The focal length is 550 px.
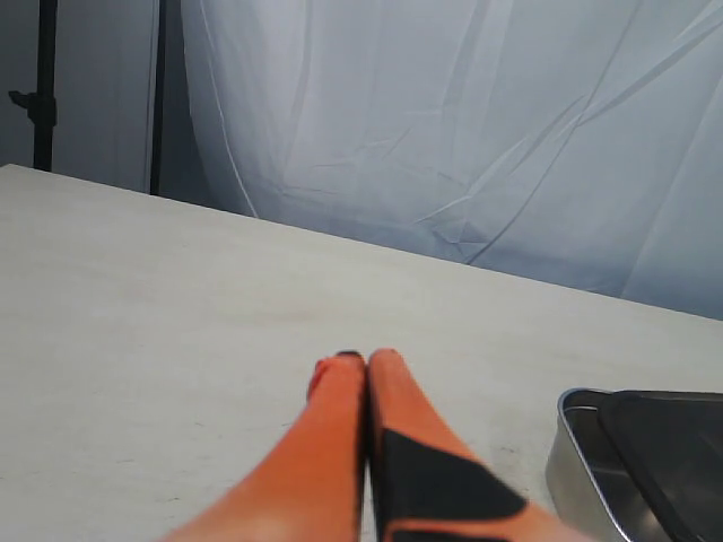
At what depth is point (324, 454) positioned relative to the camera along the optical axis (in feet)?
0.253

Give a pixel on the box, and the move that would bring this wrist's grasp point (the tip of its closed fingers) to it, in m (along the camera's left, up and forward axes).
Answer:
[577, 452], offset (-0.138, -0.100, 0.239)

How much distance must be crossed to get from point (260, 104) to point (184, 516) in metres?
0.514

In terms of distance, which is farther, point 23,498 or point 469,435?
point 469,435

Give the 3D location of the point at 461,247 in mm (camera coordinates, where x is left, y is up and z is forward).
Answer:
(-140, -3, 765)

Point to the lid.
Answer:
(677, 440)

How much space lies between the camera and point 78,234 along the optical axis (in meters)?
0.565

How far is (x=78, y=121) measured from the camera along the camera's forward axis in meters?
0.908

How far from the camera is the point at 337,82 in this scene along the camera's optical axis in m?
0.681

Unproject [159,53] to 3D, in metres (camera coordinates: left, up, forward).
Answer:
(0.318, 0.305, 0.890)

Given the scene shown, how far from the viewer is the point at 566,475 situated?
1.224 feet

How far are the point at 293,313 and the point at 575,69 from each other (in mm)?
439

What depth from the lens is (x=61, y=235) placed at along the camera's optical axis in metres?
0.556

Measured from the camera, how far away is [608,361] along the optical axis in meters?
0.570

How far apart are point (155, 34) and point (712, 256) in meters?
0.864

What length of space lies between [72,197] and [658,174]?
2.314ft

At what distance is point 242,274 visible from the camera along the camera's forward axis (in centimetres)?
56.3

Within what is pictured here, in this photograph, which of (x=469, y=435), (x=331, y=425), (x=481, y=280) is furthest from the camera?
(x=481, y=280)

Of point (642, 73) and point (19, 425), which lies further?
point (642, 73)
